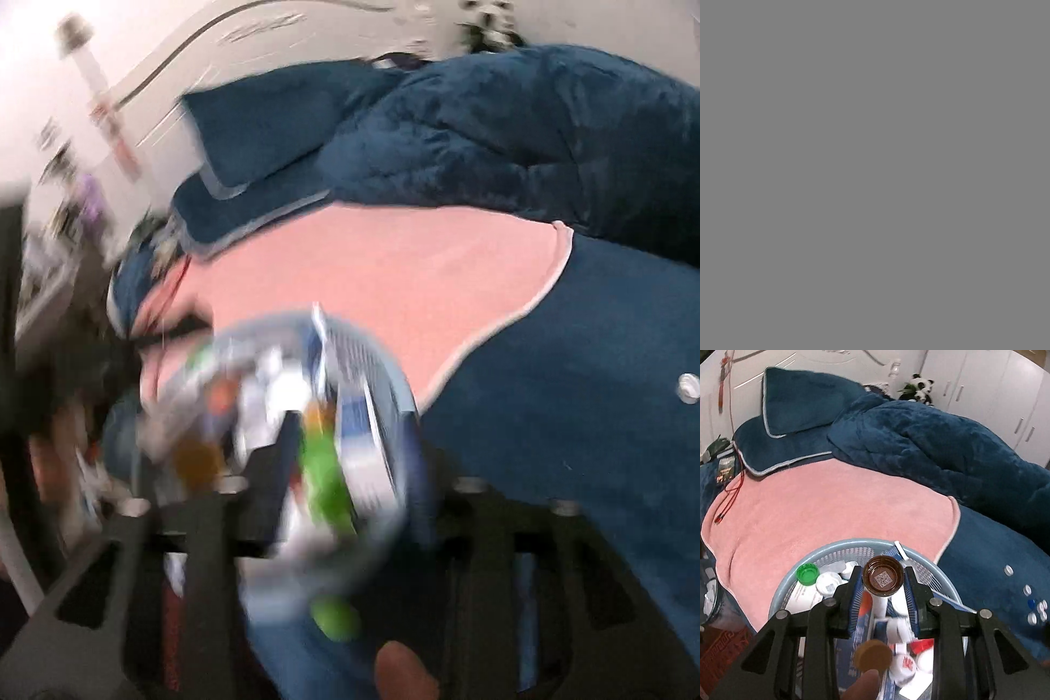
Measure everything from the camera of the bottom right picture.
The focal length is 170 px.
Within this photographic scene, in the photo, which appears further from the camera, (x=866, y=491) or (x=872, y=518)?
(x=866, y=491)

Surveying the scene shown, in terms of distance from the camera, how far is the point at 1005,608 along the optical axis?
10.19 inches

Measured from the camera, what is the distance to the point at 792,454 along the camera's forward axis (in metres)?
0.450

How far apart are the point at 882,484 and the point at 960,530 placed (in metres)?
0.270

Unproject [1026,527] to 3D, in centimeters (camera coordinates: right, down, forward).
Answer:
(57.1, 0.6, 43.0)

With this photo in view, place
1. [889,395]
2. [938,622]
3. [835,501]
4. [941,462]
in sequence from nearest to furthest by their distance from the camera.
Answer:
[938,622] < [835,501] < [941,462] < [889,395]

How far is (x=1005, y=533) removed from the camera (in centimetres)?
45.5

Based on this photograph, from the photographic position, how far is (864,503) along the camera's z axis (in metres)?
0.417

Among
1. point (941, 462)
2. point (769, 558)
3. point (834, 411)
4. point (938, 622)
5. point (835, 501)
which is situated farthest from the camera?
point (834, 411)

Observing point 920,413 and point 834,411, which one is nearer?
point 920,413

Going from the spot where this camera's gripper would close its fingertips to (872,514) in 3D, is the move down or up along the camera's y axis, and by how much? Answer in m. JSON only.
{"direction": "up", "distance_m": 0.063}

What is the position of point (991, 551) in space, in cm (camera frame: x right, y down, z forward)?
(33.2, 7.4, 38.9)

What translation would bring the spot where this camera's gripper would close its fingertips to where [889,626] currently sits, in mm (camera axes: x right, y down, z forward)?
(6, 71, 25)

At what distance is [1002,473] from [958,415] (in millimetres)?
1295

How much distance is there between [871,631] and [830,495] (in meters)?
0.342

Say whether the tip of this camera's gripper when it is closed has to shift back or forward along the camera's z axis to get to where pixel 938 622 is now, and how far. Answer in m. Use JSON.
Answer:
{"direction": "back", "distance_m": 0.061}

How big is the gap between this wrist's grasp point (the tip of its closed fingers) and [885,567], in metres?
0.004

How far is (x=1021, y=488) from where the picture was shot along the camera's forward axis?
392mm

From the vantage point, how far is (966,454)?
45.9 cm

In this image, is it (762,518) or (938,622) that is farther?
(762,518)

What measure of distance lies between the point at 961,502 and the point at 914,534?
27.7 cm

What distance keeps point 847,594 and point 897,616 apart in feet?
0.336

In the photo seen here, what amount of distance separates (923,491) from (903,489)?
76 mm

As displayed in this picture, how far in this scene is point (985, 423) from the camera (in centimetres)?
110.6

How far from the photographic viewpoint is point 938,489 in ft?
1.772

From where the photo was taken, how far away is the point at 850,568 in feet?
0.733

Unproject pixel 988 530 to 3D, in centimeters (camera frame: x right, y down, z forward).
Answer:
(36.9, 1.6, 45.3)
